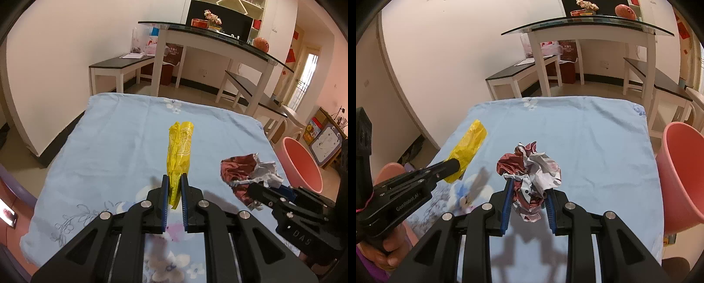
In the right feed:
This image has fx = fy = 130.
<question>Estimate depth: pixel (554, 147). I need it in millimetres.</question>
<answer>237 millimetres.</answer>
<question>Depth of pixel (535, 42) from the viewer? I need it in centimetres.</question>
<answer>About 54.2 centimetres.</answer>
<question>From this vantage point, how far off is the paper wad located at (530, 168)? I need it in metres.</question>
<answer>Close to 0.119 metres.</answer>
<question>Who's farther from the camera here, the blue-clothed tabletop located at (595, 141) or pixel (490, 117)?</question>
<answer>I think pixel (490, 117).</answer>
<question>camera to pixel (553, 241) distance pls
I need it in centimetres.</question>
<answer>Around 13.0 centimetres.</answer>
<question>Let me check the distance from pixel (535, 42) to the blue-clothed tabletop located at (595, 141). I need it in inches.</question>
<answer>It comes to 25.0 inches.</answer>
